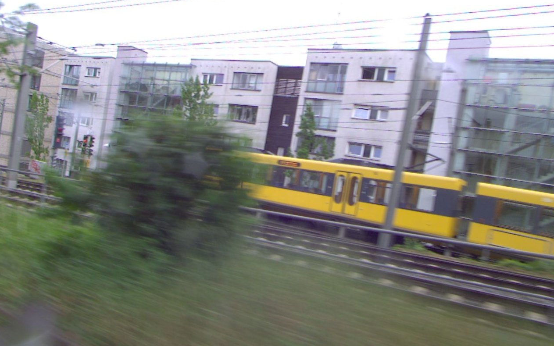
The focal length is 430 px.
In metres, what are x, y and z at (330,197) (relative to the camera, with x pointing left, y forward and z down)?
(-2.74, 22.30, 1.20)

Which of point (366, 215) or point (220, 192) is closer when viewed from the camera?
point (220, 192)

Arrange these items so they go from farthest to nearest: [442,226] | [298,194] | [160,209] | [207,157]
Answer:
[298,194], [442,226], [207,157], [160,209]

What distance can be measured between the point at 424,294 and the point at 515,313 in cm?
149

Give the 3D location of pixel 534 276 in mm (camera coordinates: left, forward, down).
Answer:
(-6956, 11401, 2672)

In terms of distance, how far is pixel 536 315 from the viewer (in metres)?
7.06

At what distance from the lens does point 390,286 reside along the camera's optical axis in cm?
714

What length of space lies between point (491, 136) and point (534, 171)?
3499 millimetres

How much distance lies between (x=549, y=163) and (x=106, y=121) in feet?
139

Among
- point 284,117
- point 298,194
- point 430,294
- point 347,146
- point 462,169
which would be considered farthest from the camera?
point 284,117

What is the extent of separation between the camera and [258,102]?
121 ft

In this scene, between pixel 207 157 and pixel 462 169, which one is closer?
pixel 207 157

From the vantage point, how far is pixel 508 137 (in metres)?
27.2

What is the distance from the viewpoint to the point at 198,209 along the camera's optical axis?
4903 millimetres

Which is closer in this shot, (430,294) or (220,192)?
(220,192)

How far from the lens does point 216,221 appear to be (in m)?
4.27

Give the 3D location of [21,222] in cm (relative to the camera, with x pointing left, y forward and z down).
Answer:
(361, 616, 67)

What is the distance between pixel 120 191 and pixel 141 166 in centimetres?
29

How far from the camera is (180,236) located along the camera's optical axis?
12.5ft

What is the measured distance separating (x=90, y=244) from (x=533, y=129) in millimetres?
30302

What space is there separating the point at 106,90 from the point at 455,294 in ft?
155

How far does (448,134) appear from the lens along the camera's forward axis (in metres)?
27.7

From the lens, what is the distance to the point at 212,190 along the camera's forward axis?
4.33 metres
